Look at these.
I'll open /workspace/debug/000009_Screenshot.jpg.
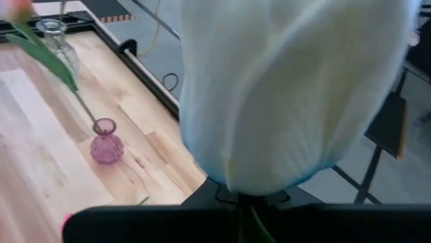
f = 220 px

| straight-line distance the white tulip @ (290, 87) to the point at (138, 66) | 26in |
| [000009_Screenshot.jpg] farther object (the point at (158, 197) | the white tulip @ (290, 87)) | the point at (158, 197) |
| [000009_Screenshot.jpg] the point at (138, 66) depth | 25in |
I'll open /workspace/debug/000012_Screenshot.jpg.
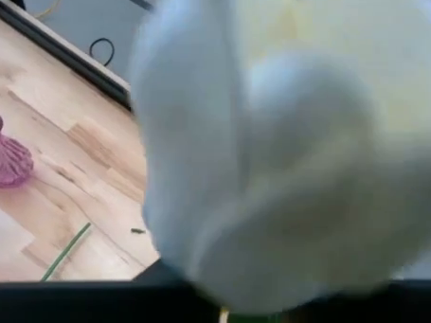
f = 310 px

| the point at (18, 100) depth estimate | 18in |
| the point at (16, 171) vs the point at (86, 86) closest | the point at (16, 171) |
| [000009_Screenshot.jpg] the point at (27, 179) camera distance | 15in |
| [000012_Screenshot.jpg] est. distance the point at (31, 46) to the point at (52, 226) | 13in |
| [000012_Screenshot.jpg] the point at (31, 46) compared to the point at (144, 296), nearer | the point at (144, 296) |
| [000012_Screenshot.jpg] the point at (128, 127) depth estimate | 19in |
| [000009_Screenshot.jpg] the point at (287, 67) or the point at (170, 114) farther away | the point at (170, 114) |
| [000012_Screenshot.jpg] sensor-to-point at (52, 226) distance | 15in |
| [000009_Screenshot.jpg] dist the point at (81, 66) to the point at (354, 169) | 85in |
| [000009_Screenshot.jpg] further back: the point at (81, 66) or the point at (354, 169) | the point at (354, 169) |
